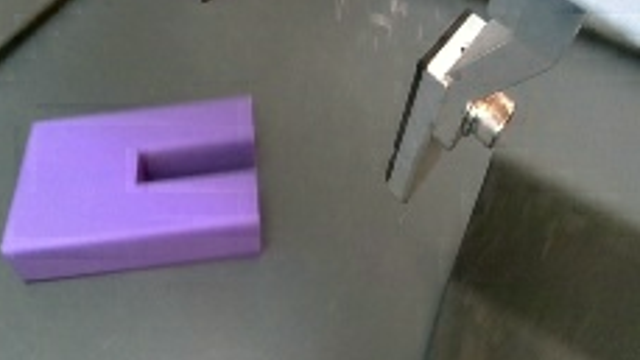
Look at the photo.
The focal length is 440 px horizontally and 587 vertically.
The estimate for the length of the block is one hundred millimetres.
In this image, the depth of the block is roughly one hundred seventy-eight millimetres.
